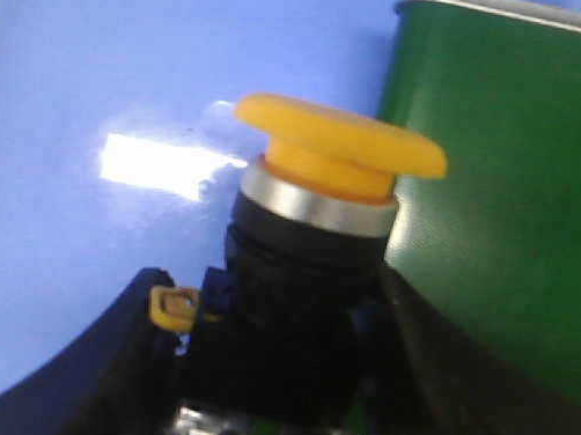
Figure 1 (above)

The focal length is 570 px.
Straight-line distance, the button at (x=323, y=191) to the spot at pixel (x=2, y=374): 19.6 centimeters.
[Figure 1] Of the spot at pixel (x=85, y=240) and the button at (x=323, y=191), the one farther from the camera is the spot at pixel (x=85, y=240).
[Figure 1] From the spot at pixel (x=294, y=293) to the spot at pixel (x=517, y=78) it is 11.1 centimeters.
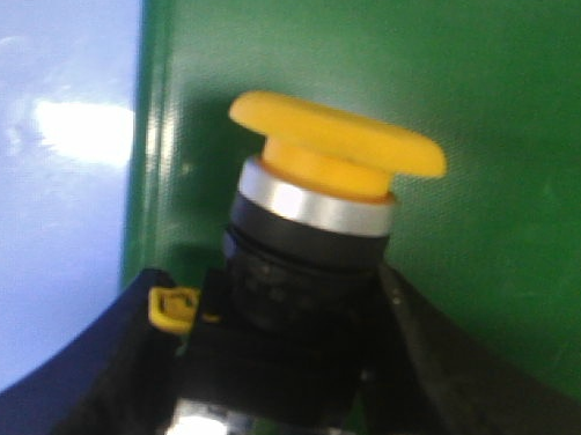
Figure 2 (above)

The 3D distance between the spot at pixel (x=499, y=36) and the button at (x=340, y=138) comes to 7.6 centimeters.
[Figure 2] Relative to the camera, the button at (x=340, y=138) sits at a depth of 9.9 centimeters.
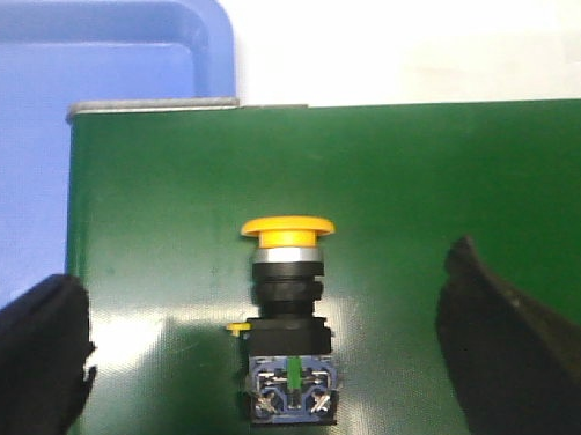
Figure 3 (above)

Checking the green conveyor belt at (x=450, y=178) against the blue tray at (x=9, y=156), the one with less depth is the green conveyor belt.
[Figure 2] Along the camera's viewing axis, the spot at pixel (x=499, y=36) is 15.0 centimeters out.
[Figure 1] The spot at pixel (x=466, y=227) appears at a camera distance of 17.4 centimeters.
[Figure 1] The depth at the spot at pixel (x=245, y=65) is 23.3 centimeters.
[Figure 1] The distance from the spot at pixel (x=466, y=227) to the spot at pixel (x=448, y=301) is 2.3 centimeters.
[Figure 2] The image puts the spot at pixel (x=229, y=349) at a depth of 10.2 centimeters.
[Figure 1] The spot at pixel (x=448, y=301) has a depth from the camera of 17.5 centimeters.
